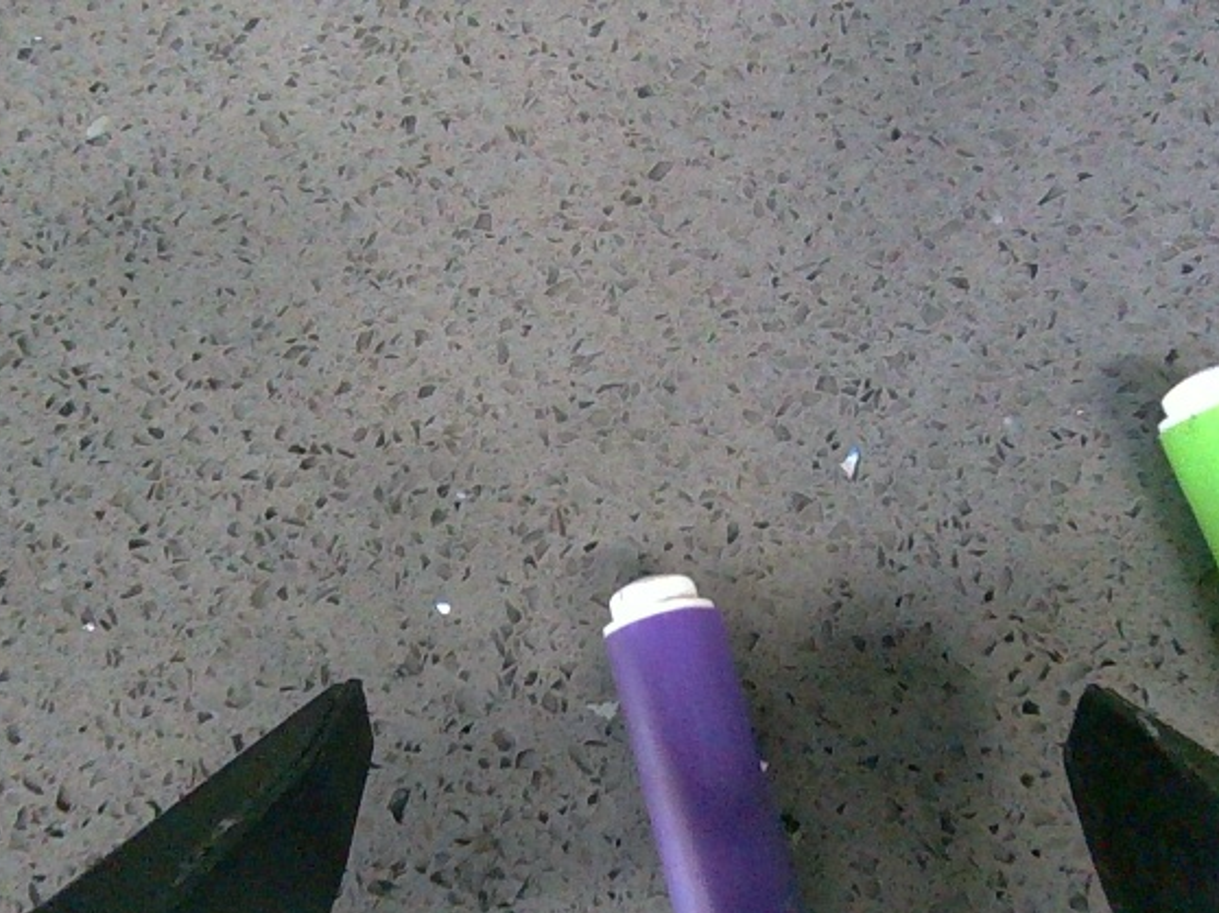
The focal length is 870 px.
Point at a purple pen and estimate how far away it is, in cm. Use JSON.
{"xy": [724, 850], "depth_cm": 10.4}
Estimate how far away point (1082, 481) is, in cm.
12.5
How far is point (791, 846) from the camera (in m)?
0.11
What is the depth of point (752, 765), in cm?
10.9
